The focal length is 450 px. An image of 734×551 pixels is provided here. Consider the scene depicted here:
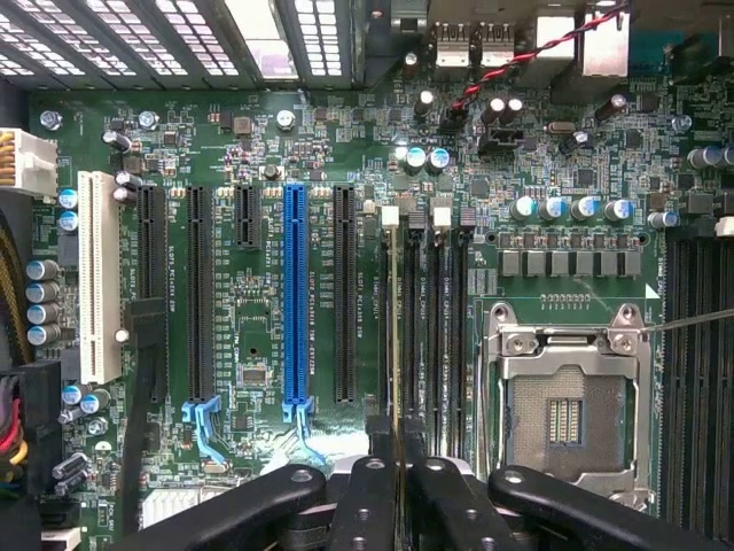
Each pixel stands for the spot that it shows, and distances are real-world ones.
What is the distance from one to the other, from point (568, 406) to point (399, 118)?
5.67 inches

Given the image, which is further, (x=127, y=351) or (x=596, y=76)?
(x=127, y=351)

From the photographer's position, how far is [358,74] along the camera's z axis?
18.0cm

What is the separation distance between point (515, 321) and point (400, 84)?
0.114 m

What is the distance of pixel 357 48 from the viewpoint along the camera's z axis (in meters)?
0.162

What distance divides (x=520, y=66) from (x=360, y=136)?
70 mm

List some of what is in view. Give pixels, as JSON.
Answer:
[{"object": "ram", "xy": [396, 346]}]

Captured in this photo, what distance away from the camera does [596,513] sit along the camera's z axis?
0.088 m

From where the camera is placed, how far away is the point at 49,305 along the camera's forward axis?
0.628 ft

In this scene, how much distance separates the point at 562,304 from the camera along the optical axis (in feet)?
0.642

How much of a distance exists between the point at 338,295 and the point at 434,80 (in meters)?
0.099

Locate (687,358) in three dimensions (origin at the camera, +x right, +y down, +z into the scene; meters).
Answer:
(0.141, 0.034, 0.196)

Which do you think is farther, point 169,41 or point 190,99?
point 190,99

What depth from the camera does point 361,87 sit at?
193mm

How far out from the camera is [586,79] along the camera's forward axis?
0.554 feet

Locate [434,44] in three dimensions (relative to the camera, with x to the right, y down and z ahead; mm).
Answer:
(28, -96, 181)

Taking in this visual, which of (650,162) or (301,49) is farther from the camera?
(650,162)

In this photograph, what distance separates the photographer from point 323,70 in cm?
17.6
